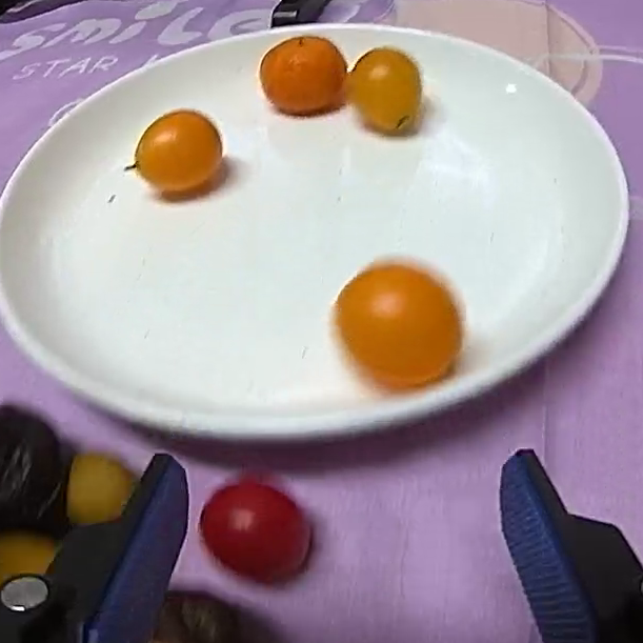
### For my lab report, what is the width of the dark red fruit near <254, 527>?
3.0 centimeters

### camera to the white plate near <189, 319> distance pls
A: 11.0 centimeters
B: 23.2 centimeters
B

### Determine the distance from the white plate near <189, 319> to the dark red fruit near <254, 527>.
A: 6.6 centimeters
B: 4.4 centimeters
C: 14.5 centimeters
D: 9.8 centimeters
D

